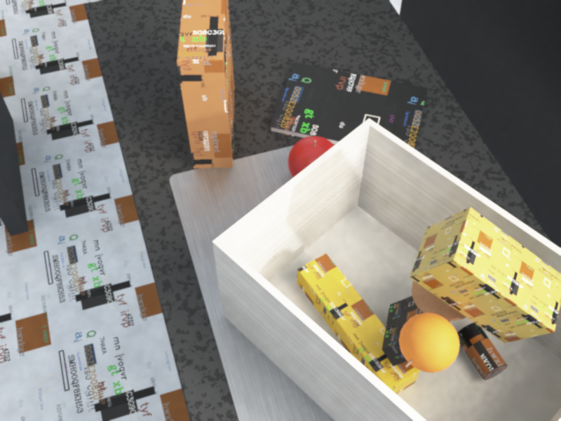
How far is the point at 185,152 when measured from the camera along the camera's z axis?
1.052 m

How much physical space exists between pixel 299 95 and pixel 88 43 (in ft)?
5.712

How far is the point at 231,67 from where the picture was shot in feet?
3.417

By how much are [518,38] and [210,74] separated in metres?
0.550

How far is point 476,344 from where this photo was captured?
0.827m

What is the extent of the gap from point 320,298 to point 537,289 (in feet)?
0.869

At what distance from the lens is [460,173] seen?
3.371 ft

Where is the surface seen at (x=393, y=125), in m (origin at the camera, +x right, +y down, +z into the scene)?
(0.175, -0.132, 1.069)

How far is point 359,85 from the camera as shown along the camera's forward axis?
112.1 centimetres

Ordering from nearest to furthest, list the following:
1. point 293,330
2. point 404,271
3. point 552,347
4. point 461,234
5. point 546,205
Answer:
point 461,234
point 293,330
point 552,347
point 404,271
point 546,205

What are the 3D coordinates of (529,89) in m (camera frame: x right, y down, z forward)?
(0.409, -0.199, 1.139)

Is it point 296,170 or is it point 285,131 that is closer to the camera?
point 296,170

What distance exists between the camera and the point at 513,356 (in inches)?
33.53

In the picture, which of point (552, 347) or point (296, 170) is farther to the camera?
point (296, 170)

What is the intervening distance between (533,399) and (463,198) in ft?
0.833

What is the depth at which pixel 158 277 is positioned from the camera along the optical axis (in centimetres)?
92.2

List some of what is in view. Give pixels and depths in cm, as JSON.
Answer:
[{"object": "battery", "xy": [481, 351], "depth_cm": 82.1}]

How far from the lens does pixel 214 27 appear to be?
90.1cm
